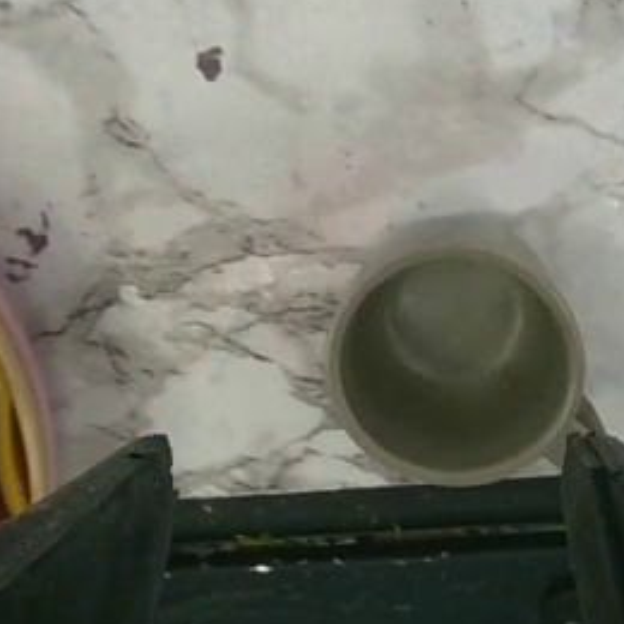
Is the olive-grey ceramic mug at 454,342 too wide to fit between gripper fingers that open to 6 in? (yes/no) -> no
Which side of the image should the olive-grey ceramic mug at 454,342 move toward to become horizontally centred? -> left
